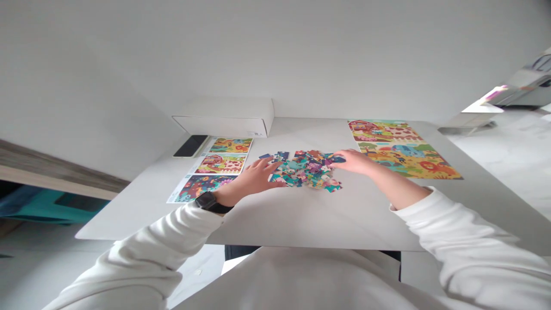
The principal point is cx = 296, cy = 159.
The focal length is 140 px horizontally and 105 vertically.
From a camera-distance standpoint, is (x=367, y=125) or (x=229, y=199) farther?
(x=367, y=125)

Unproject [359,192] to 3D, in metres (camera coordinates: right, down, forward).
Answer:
(0.195, 0.135, 0.417)

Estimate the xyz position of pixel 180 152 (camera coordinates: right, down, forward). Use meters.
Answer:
(-0.450, -0.032, 0.529)

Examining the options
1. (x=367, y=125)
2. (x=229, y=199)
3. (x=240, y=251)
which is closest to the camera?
(x=229, y=199)

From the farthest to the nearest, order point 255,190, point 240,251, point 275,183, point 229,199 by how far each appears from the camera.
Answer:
point 240,251 > point 275,183 > point 255,190 > point 229,199

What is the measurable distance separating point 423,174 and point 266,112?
0.722 m

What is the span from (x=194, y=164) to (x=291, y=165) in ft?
1.188

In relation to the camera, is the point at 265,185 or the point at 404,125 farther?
the point at 404,125

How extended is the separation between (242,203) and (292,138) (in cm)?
39.2

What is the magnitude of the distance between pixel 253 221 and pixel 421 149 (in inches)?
29.60

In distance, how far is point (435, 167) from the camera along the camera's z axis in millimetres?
517

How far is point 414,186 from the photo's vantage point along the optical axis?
12.40 inches

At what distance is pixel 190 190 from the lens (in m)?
0.421

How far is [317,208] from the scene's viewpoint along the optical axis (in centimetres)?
40.0

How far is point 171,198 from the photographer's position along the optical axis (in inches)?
15.98

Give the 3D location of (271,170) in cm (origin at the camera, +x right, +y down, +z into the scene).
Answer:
(-7.1, 4.4, 39.3)

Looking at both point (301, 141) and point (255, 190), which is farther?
point (301, 141)

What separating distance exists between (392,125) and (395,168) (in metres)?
0.386

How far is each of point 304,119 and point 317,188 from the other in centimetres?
52.0

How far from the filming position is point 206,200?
0.941ft

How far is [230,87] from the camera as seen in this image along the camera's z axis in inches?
27.24

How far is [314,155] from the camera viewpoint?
532 millimetres

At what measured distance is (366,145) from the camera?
591 mm
